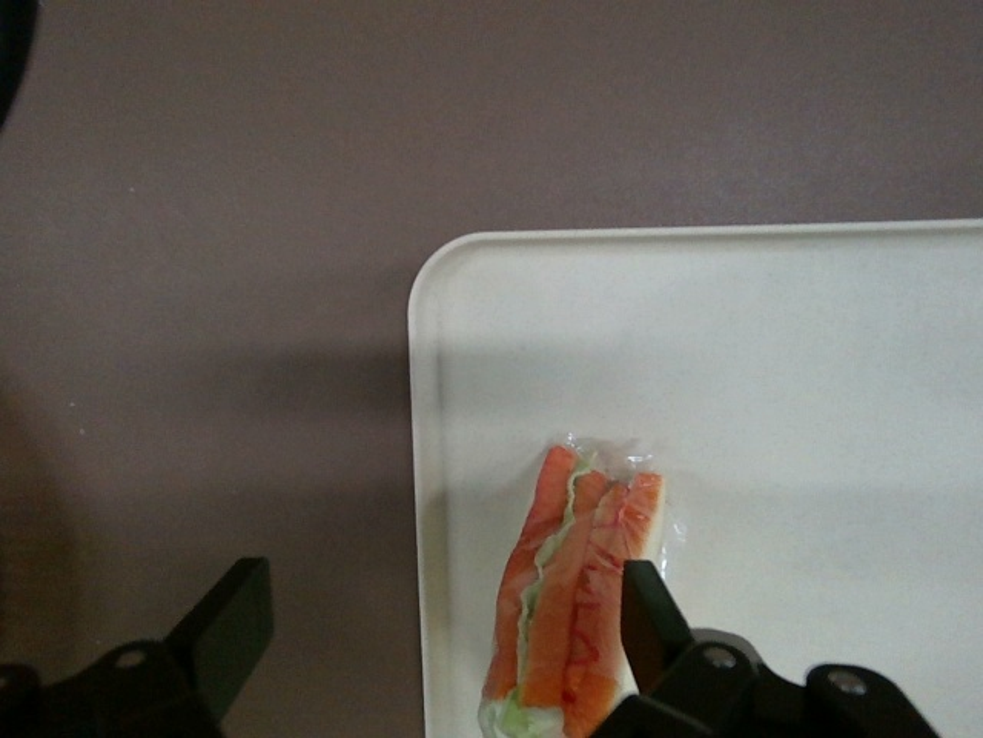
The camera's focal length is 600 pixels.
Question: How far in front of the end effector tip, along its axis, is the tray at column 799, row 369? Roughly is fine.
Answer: 9 centimetres

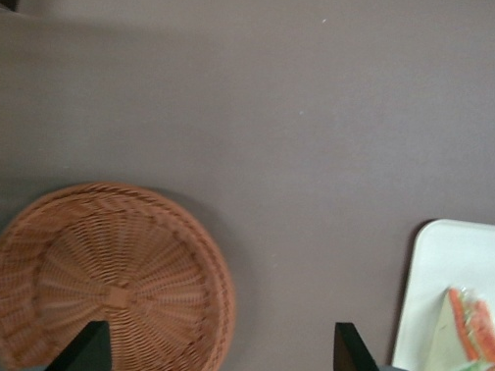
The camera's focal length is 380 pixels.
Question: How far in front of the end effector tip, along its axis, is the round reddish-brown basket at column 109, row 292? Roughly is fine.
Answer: 30 centimetres

